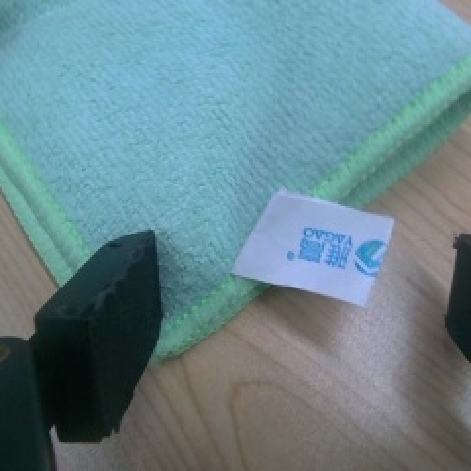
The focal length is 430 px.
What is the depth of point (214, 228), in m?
0.110
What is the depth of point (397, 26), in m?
0.112
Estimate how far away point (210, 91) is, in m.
0.122
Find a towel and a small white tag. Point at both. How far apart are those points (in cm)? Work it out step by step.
Towel: at (152, 110), depth ≈ 12.4 cm
Small white tag: at (316, 244), depth ≈ 10.4 cm
Gap in the image plane ≈ 5.9 cm
Depth gap = 12.4 - 10.4 = 2.0 cm
Total distance = √(gap in the image plane² + depth gap²) = √(5.9² + 2.0²) = 6.2 cm
